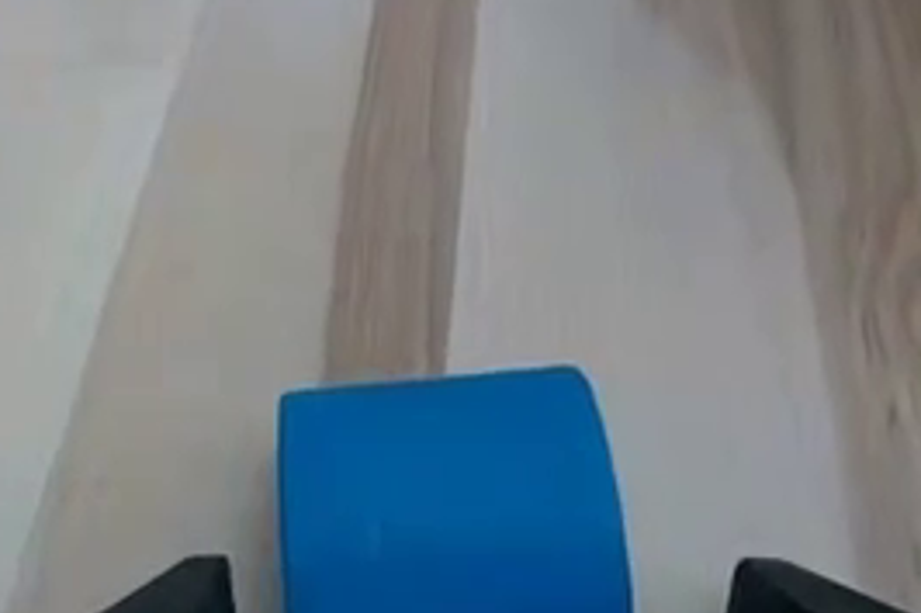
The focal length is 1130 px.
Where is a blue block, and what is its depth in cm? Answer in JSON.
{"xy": [448, 507], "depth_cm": 8.7}
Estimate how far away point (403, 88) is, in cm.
15.2
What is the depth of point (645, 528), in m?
0.111
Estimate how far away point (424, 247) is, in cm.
13.3
